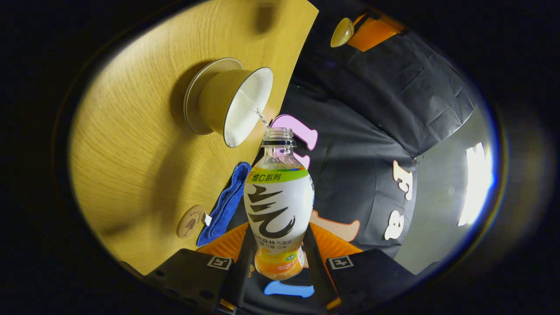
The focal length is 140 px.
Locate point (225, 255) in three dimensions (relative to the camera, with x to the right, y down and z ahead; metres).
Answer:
(-0.040, 0.077, 0.072)

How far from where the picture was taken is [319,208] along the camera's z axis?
1.837 ft

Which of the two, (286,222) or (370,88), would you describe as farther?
(370,88)

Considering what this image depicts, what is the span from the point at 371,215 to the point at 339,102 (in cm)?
79.6

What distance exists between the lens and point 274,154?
0.11m

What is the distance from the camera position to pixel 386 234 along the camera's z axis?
1.732ft

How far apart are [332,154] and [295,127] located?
26.1 centimetres

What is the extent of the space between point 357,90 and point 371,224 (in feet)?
3.15

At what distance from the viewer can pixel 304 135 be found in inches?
27.80

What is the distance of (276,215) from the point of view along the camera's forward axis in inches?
3.60

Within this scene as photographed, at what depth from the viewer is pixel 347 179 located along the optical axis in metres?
0.66

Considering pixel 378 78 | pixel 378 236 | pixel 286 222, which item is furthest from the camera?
pixel 378 78

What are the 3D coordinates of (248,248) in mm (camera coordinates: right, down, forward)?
(-25, 78, 86)

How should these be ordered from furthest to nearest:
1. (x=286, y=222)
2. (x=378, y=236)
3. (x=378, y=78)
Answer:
(x=378, y=78)
(x=378, y=236)
(x=286, y=222)

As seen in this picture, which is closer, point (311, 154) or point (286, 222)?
point (286, 222)

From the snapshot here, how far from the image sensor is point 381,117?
74.5cm

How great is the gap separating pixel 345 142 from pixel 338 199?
362mm

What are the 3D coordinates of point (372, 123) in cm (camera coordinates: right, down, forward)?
(63.3, -29.5, 77.1)

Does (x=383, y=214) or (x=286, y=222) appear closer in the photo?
(x=286, y=222)

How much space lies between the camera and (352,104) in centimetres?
76.8

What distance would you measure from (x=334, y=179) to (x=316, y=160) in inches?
5.67

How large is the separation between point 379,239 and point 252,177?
2.827 feet

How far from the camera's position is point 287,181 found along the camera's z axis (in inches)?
3.69
